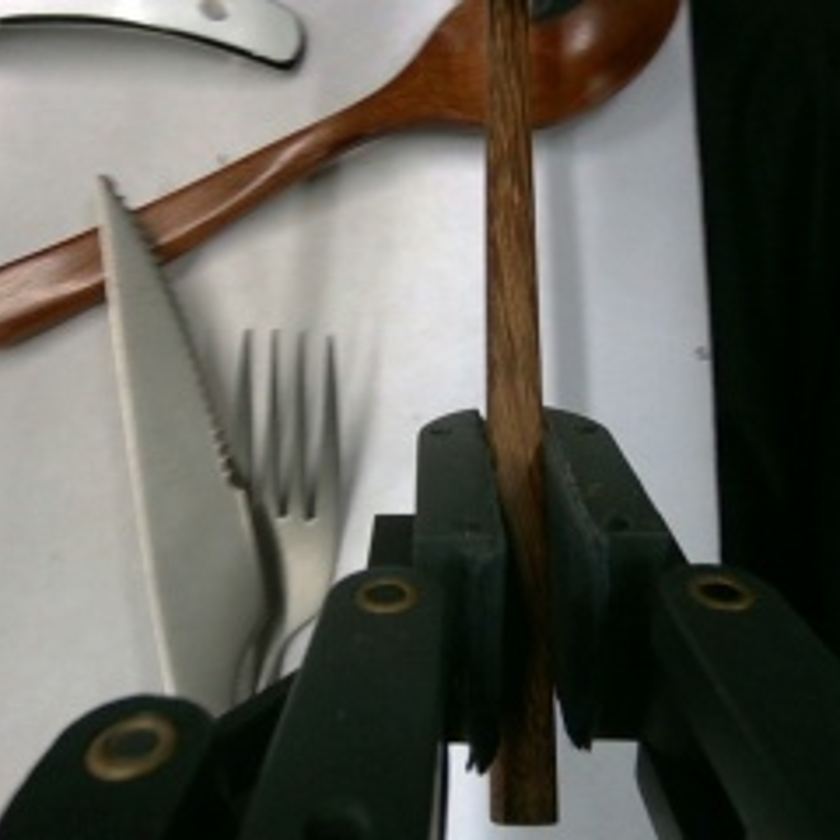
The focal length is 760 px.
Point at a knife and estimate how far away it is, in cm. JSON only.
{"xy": [194, 512], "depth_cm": 14.9}
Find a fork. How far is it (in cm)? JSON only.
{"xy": [292, 470], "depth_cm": 16.5}
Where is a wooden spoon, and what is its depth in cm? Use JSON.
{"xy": [596, 43], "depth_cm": 17.4}
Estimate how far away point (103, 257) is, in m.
0.17
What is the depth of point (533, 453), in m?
0.10
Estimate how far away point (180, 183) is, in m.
0.18
